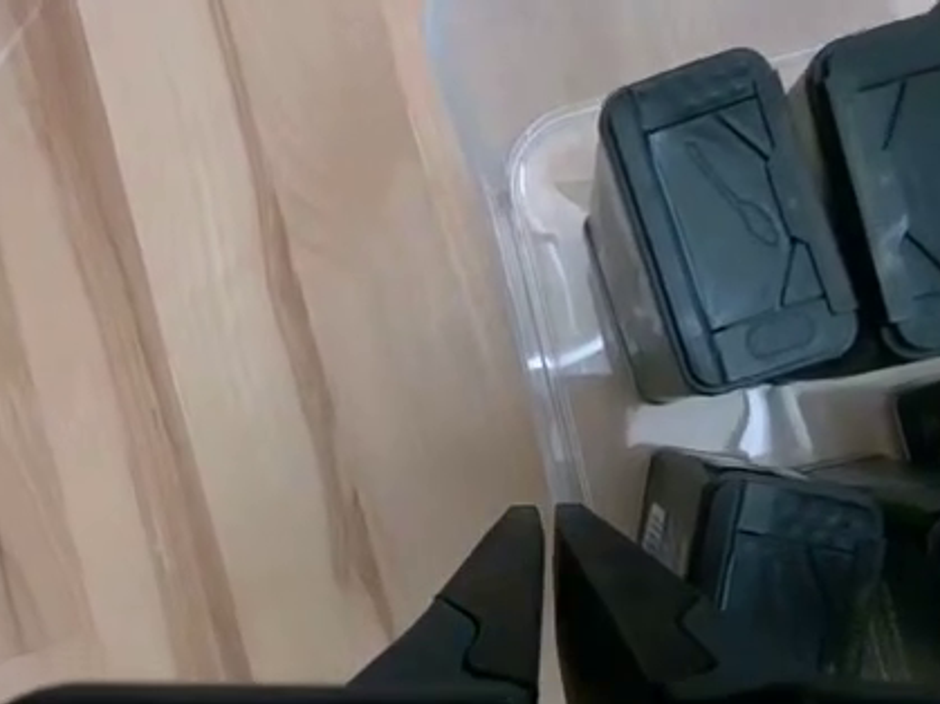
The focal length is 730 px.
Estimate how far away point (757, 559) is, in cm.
12.5
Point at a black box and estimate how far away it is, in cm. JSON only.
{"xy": [707, 227], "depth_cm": 12.5}
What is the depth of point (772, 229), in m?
0.123
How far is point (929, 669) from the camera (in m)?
0.126
